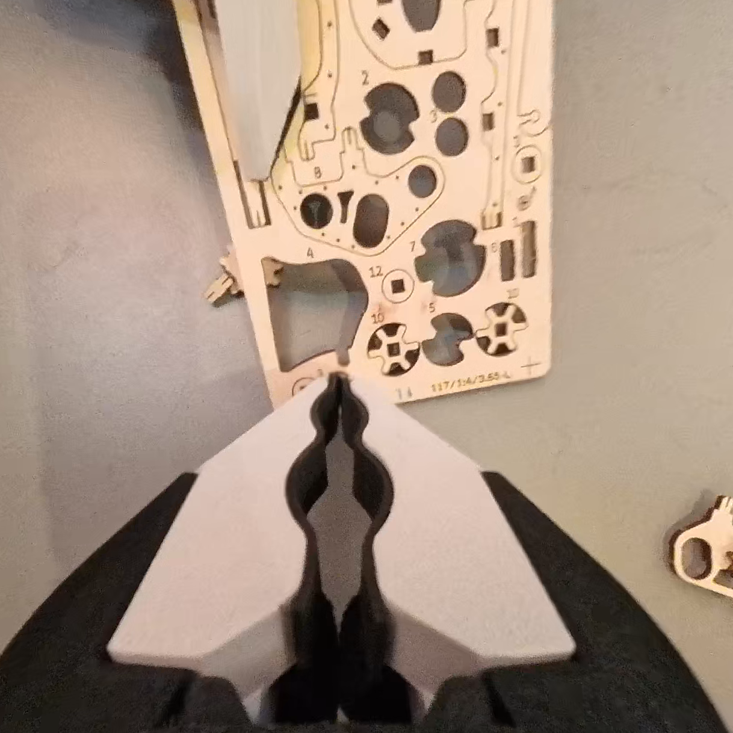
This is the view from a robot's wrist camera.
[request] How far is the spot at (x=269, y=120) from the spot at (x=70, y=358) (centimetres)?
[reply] 9.4 centimetres
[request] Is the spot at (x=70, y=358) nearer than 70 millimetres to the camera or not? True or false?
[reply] false
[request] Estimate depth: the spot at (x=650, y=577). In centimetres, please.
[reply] 16.3 centimetres
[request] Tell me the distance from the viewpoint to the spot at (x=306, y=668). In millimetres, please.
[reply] 147 millimetres
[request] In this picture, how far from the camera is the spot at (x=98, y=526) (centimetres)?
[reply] 14.7 centimetres
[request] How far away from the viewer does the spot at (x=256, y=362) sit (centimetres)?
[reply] 15.8 centimetres
